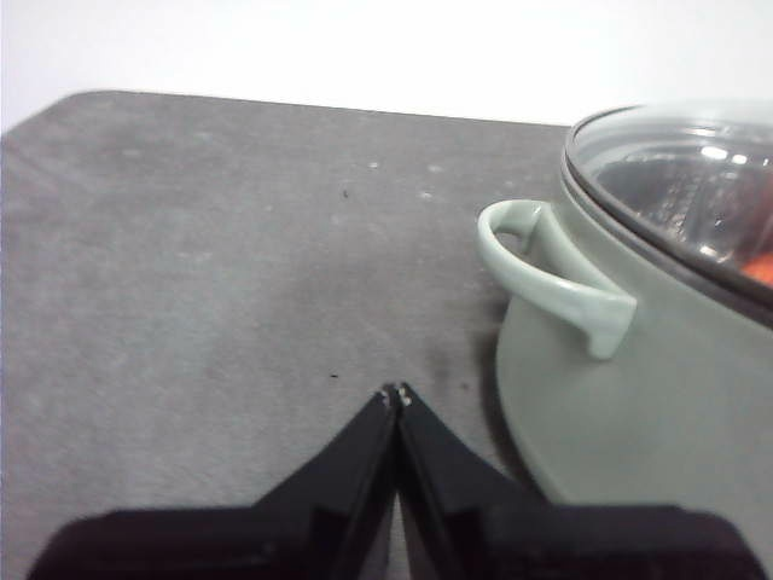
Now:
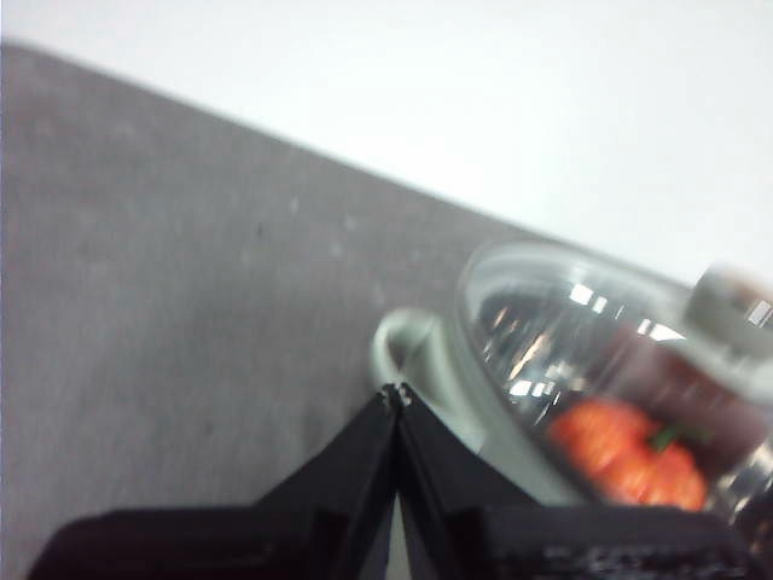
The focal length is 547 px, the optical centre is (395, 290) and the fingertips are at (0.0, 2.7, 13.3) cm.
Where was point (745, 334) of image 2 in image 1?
out of view
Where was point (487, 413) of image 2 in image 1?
[636, 273]
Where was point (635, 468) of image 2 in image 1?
out of view
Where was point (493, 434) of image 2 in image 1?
[649, 294]
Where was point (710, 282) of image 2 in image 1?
out of view
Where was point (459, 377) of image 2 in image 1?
[589, 244]
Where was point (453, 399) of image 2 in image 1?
[589, 268]
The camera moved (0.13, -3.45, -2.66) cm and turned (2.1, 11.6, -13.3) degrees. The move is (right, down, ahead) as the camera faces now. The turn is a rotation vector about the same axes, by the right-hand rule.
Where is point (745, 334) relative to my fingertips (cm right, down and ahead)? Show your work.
Match in image 1: out of view, so can't triangulate
Estimated depth ≈ 22.9 cm
Right of the camera ≈ 14.5 cm
Down from the camera ≈ 1.8 cm
Offset = (right, down, depth) − fingertips = (14.5, 1.8, 22.9) − (0.0, 2.7, 13.3) = (14.5, -0.9, 9.6) cm
Would closing now pinch that exact spot? no
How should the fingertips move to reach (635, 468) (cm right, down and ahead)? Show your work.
Match in image 1: out of view, so can't triangulate
Estimated depth ≈ 28.1 cm
Right of the camera = (x − centre x) × depth / focal length = (635 − 395) × 28.1 / 547 = 12.3 cm
Down from the camera = (y − centre y) × depth / focal length = (468 − 290) × 28.1 / 547 = 9.1 cm
Offset = (right, down, depth) − fingertips = (12.3, 9.1, 28.1) − (0.0, 2.7, 13.3) = (12.3, 6.4, 14.8) cm
Would closing now pinch that exact spot? no
